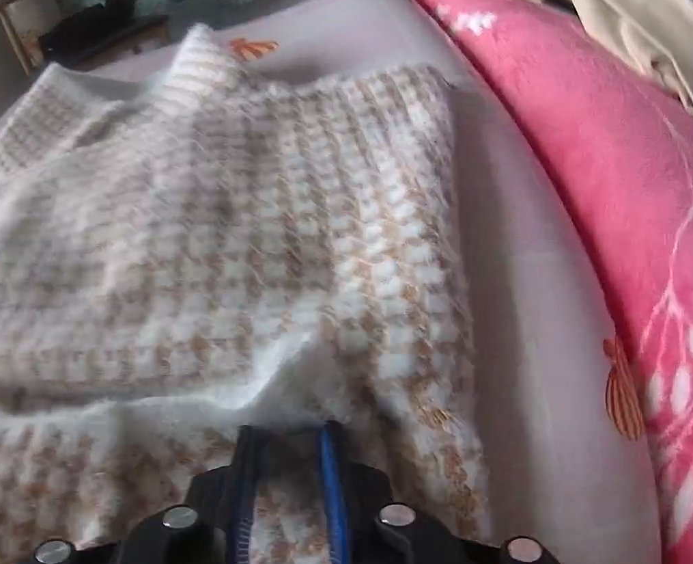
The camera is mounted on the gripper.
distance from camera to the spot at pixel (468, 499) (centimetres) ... 9.1
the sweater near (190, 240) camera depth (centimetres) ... 15.2
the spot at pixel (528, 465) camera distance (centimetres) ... 10.4
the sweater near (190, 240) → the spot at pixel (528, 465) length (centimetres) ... 14.0
